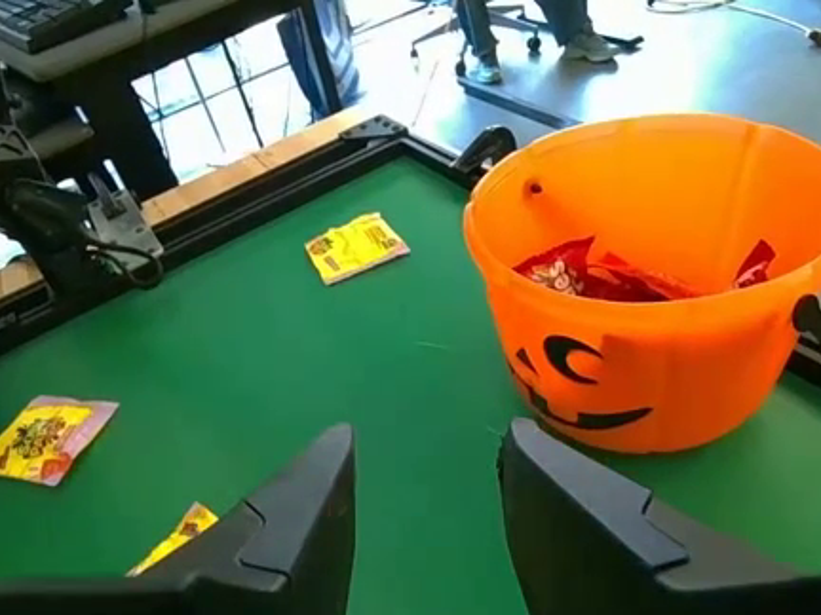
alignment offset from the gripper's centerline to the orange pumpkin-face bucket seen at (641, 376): right: 4.4 inches, then down: 2.3 inches
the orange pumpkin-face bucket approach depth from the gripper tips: 6.5 inches
